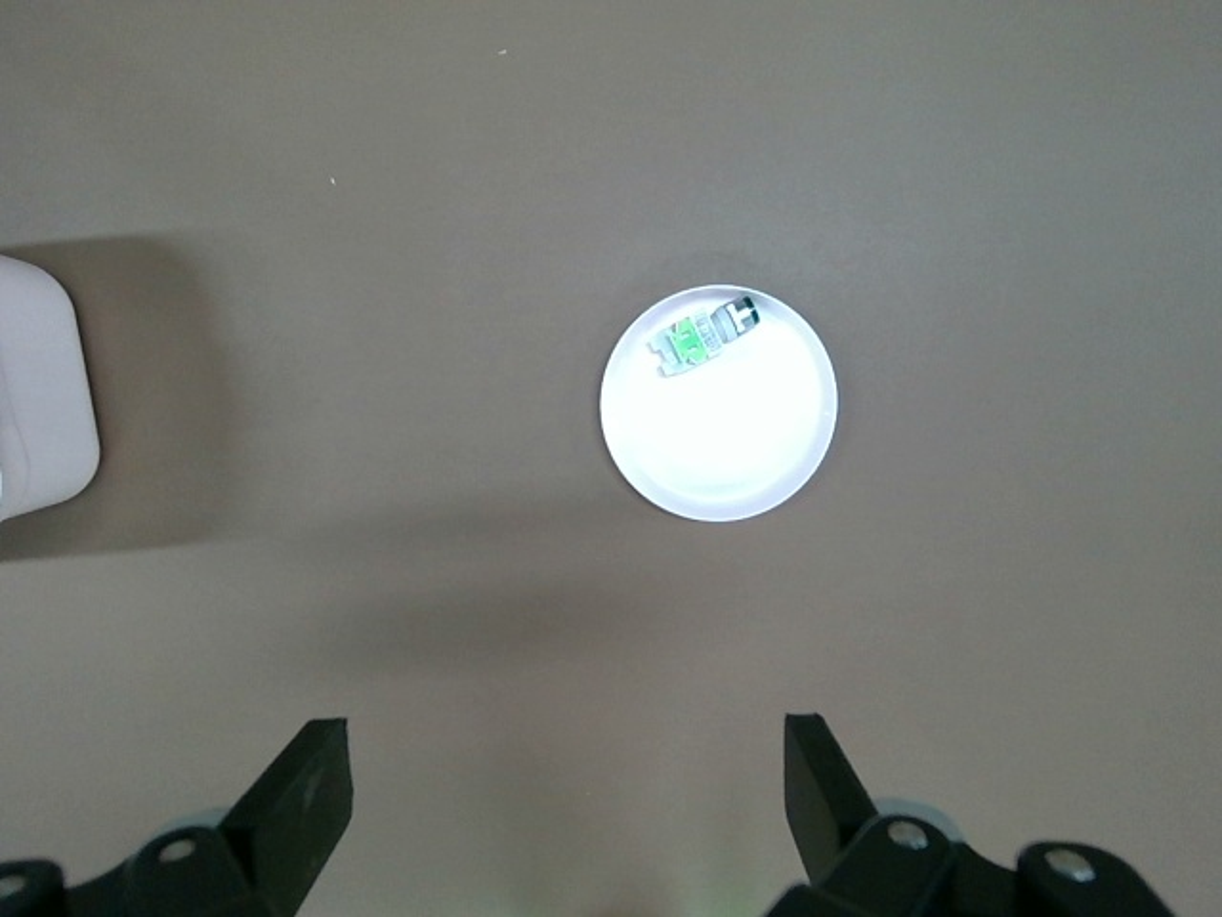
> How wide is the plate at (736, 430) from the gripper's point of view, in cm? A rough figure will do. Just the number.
19
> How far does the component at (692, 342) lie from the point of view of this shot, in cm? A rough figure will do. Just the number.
56
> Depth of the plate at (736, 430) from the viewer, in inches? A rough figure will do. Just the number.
23
